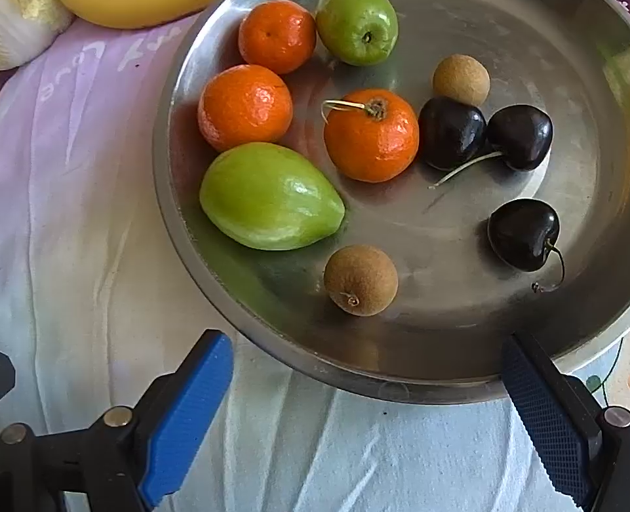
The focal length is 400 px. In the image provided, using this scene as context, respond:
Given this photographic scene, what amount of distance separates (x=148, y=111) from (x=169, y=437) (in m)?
0.177

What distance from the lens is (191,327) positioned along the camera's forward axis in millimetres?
164

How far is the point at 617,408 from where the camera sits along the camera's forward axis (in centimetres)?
6.5

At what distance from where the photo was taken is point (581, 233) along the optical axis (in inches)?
5.70

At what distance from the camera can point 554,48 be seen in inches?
6.45

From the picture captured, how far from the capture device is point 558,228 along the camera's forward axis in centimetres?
13.3

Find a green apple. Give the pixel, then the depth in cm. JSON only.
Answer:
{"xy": [357, 21], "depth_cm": 15.0}

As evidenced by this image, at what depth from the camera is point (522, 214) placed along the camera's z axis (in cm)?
13.6

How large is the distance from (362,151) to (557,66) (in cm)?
12.3

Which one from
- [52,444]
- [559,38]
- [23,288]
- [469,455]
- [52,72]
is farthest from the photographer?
[52,72]

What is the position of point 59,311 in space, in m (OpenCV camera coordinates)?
(-0.133, 0.031, 0.178)

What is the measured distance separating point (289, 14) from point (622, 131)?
0.555ft

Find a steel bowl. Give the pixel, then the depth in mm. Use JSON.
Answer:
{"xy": [585, 35], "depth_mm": 151}

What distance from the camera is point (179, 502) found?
14.5 cm

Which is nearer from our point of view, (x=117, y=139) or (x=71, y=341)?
(x=71, y=341)

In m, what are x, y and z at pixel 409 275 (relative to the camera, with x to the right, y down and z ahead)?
(0.037, 0.008, 0.156)

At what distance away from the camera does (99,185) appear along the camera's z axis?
190 millimetres

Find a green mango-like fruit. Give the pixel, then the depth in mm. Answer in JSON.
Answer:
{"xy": [269, 196], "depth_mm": 140}

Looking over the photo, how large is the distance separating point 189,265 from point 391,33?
12.8 cm

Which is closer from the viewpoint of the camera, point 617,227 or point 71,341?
point 617,227
